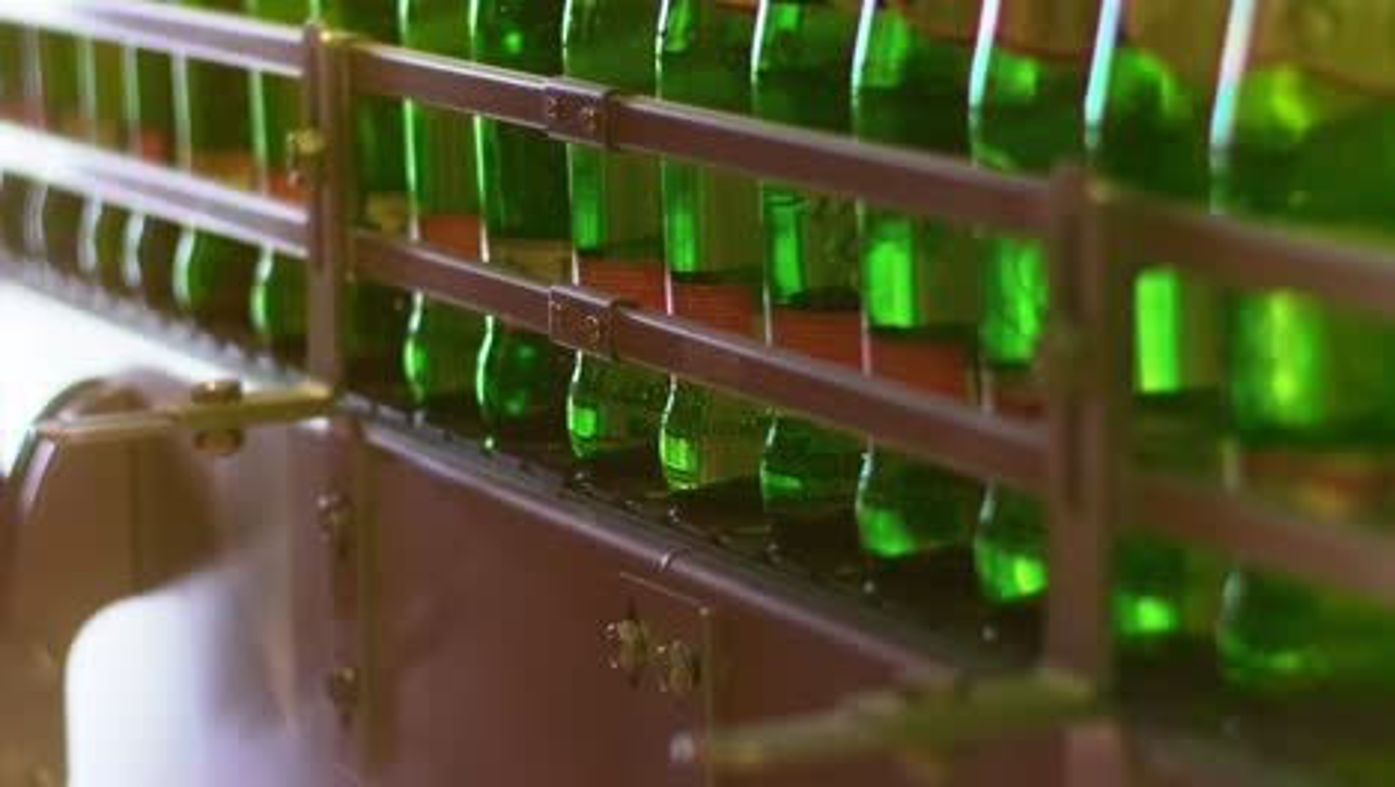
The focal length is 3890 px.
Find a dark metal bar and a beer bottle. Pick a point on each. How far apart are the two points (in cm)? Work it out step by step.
Dark metal bar: at (719, 141), depth ≈ 187.7 cm
Beer bottle: at (108, 138), depth ≈ 268.2 cm
Offset across the image ≈ 42.0 cm
Depth offset = 268.2 − 187.7 = 80.5 cm
Distance = √(offset across the image² + depth offset²) = √(42.0² + 80.5²) = 90.8 cm
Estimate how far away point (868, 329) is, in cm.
188.6
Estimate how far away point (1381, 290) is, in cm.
153.9
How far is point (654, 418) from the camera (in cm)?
212.2
